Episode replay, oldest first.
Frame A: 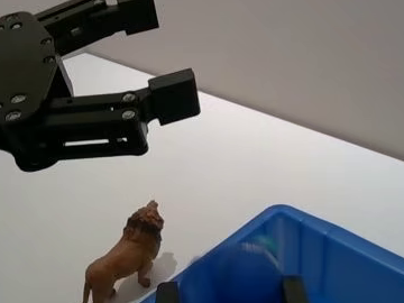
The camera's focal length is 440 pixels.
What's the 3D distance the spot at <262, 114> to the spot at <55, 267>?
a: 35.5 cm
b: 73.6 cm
a
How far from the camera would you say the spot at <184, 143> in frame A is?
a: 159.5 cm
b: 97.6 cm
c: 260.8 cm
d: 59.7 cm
d
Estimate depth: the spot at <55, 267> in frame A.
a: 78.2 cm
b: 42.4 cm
b
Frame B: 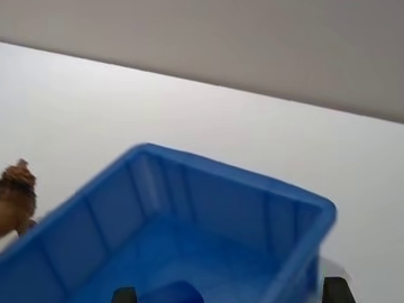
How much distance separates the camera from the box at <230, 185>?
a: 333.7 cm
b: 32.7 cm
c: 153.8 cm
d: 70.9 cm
b
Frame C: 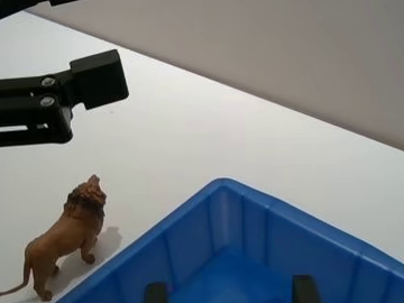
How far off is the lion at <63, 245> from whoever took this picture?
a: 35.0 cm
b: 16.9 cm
a
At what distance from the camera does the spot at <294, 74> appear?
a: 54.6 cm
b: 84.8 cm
a
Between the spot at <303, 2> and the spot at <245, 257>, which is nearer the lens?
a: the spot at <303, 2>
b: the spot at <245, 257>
b
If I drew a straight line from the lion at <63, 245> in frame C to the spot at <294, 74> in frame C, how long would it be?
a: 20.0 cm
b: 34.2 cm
b
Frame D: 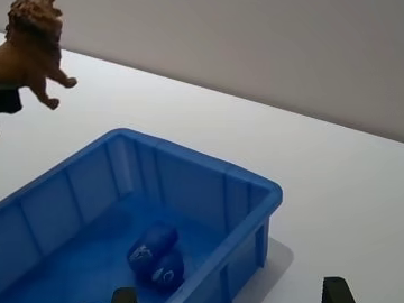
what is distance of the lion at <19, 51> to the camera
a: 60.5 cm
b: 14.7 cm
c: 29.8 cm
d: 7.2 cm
c
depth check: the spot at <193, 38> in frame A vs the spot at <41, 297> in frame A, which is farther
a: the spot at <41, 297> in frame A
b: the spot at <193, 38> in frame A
b
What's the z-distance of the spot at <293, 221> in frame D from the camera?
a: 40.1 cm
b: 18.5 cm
a
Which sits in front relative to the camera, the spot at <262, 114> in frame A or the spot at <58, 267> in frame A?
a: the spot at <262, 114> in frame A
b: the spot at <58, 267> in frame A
b
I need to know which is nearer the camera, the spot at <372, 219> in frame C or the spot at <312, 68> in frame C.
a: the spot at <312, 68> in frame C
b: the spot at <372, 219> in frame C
b
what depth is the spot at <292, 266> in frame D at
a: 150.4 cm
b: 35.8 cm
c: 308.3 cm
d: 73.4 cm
b
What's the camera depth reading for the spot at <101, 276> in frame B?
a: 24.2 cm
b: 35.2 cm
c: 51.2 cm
b
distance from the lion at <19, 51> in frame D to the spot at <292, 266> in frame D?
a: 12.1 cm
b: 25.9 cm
b
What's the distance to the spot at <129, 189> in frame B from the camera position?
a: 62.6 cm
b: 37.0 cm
b
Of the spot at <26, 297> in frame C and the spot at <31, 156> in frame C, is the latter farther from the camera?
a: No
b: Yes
b
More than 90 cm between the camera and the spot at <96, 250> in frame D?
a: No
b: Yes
a
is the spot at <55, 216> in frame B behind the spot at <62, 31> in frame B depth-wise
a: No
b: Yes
a
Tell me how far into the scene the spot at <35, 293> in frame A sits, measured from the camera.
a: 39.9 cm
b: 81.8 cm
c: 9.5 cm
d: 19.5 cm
a
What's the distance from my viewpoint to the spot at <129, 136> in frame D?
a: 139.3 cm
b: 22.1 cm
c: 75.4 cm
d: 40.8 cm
d
